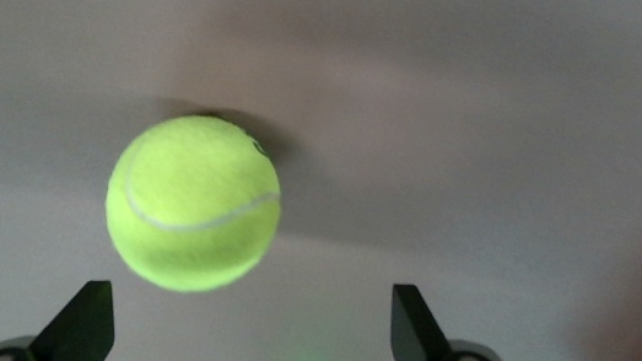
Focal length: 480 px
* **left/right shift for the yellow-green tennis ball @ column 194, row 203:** Left 18mm
